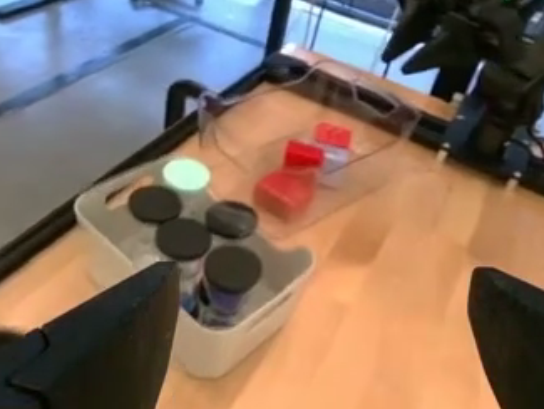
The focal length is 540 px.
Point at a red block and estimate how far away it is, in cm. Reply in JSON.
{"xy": [287, 186], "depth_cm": 64.0}
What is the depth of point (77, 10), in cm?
286.7
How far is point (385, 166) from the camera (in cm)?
76.2
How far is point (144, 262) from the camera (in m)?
0.436
